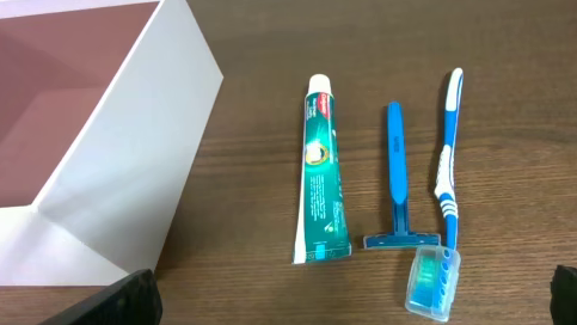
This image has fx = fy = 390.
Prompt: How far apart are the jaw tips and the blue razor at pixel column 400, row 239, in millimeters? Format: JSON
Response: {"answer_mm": 135}

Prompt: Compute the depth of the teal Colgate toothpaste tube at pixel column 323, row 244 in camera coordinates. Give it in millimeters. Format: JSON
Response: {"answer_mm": 223}

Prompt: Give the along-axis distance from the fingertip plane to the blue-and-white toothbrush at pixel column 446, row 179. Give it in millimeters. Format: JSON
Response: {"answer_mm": 138}

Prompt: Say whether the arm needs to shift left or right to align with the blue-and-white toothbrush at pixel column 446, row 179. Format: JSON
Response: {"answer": "right"}

